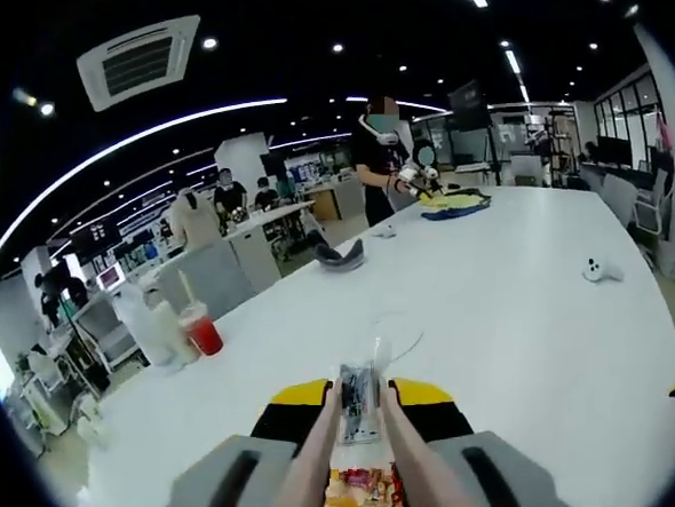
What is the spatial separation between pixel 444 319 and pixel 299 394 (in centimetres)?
41.9

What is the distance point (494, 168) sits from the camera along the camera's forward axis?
1.509 m

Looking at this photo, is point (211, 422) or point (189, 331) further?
point (189, 331)

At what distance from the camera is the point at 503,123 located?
13.823 feet

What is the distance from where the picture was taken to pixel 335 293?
2.178ft

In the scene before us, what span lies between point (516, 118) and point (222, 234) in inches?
257.20

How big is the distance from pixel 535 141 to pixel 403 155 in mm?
4547

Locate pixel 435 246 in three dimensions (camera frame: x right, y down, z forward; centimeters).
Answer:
(32.6, -2.6, 76.2)

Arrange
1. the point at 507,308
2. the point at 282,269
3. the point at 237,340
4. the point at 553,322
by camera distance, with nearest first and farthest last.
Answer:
the point at 553,322 < the point at 507,308 < the point at 237,340 < the point at 282,269

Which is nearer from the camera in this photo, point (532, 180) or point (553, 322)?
point (553, 322)

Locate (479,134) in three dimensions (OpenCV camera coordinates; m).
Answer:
(3.290, -2.895, 4.493)

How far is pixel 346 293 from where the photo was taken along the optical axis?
2.125 ft

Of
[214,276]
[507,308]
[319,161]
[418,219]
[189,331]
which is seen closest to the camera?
[507,308]

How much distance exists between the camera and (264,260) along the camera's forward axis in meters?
2.641

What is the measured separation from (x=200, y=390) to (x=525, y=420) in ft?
1.986

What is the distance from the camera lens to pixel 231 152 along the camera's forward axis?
190.87 inches

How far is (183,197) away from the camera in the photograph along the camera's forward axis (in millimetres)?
1708

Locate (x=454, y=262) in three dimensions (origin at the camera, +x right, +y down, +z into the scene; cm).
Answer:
(32.8, 2.3, 62.2)

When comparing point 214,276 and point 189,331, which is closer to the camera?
point 189,331

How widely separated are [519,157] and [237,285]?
5303 mm

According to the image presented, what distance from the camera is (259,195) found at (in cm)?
394.1

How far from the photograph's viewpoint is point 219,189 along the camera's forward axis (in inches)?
135.39

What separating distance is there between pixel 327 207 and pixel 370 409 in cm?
473.0
